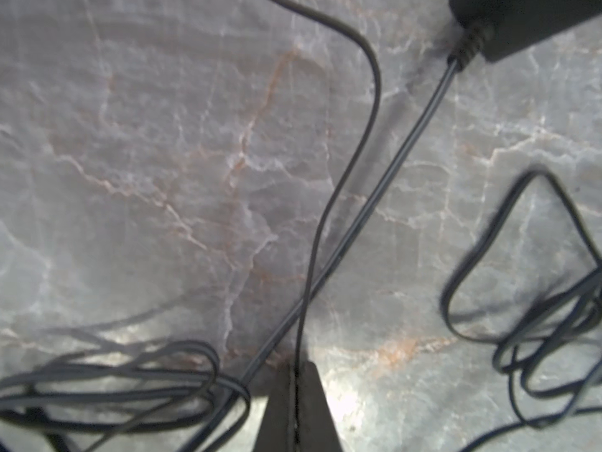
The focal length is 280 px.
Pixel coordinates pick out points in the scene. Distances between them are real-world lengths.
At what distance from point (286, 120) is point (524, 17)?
2.67 inches

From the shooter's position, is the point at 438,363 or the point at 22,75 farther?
the point at 438,363

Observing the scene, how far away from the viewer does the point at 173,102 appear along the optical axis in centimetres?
7.8

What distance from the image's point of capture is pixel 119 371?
0.086m

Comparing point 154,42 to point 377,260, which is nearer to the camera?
point 154,42

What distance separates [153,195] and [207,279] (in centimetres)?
2.9

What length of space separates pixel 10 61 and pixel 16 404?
0.285 ft

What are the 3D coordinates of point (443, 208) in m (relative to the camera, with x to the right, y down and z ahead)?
(0.050, -0.006, 0.102)

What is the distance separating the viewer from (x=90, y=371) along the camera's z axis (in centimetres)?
8.4

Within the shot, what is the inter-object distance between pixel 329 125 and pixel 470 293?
0.079 meters

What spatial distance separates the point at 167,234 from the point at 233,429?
66mm

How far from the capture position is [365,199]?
0.095 m

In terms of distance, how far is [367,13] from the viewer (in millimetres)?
86

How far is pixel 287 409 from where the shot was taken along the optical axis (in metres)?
0.072

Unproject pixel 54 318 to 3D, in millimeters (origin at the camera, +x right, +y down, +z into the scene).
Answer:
(-73, 25, 81)

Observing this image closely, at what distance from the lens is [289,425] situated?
6.8cm

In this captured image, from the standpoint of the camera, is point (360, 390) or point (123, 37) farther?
point (360, 390)

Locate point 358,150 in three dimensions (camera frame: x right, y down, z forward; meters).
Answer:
(0.019, -0.023, 0.092)

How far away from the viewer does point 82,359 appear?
0.084 metres

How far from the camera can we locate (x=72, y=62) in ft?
0.236

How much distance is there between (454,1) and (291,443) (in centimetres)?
12.3
